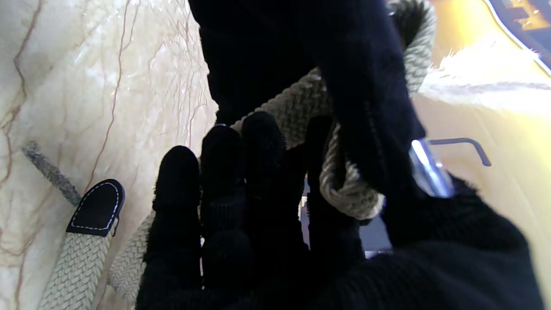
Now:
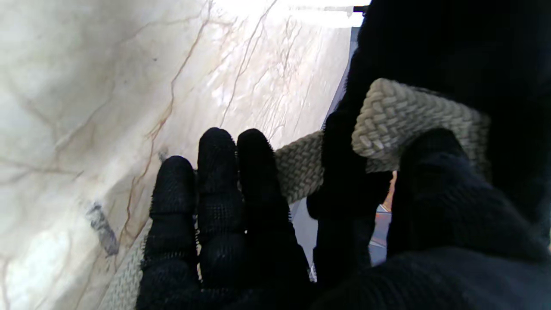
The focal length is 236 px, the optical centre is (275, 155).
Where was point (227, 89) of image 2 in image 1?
[109, 67]
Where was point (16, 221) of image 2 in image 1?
out of view
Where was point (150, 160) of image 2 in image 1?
[12, 159]
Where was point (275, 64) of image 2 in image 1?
[172, 36]
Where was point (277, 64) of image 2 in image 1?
[175, 36]
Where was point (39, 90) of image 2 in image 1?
out of view
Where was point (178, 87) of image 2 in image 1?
[27, 66]
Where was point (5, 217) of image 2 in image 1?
out of view
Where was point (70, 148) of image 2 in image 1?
out of view
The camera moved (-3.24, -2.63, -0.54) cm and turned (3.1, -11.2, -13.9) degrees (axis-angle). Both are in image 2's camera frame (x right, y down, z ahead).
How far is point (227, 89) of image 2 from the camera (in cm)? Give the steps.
In image 1: (109, 67)
Lens distortion: small
With the camera's turn undone = (109, 67) rotated by (-3.1, 11.2, 13.9) degrees = (193, 61)
Parallax in x = 193 − 227 = -34 px
Pixels from centre = 193 − 275 = -82 px
Depth = (focal length × move right − pixels from centre × move ahead) ÷ parallax = (236 × (-3.24) − (-82) × (-0.54)) ÷ (-34) = (-764.64 − 44.28) ÷ (-34) = -808.92 ÷ (-34) = 23.8 cm
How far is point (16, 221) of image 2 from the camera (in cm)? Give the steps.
In image 1: out of view, so can't triangulate
Depth by eye ≈ 10.2 cm
